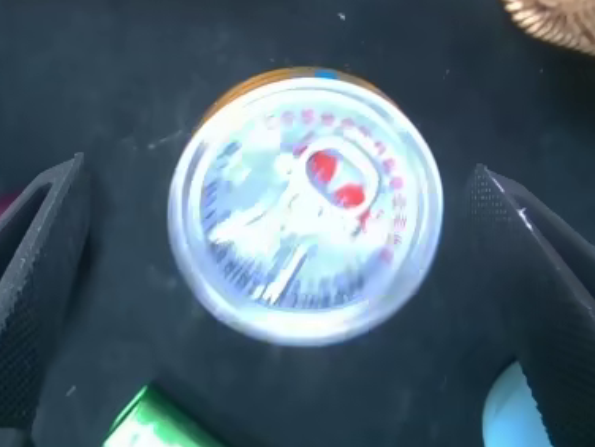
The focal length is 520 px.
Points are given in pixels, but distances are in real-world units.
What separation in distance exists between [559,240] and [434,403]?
13.6 centimetres

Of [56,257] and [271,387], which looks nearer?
[56,257]

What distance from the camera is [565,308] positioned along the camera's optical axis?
9.3 centimetres

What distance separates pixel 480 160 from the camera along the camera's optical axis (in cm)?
19.9

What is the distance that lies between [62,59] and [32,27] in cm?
1.6

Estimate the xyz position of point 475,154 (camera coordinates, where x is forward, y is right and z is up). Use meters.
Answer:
(0.199, 0.065, 0.026)

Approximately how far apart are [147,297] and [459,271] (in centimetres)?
12.5

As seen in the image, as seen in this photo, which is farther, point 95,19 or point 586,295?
point 95,19

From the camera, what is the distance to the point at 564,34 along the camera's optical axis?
7.29 inches

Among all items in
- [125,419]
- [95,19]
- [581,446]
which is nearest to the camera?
[581,446]

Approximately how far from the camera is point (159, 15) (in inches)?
7.18

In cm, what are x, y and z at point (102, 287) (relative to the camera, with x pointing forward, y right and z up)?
(20.6, -8.1, -2.6)

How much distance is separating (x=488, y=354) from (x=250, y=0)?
0.165 metres

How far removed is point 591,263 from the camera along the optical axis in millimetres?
100

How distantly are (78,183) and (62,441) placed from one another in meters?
0.163

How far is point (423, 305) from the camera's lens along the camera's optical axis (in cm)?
21.2

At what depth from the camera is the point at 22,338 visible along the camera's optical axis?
3.26 inches

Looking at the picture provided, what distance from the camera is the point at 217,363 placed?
215 millimetres

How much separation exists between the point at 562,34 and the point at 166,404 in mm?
207

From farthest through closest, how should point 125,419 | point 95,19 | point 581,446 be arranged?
point 125,419
point 95,19
point 581,446

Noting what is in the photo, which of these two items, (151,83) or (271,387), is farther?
(271,387)

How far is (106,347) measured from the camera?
0.212 metres

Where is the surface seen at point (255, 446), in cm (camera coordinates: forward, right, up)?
(22.4, -1.9, -9.6)
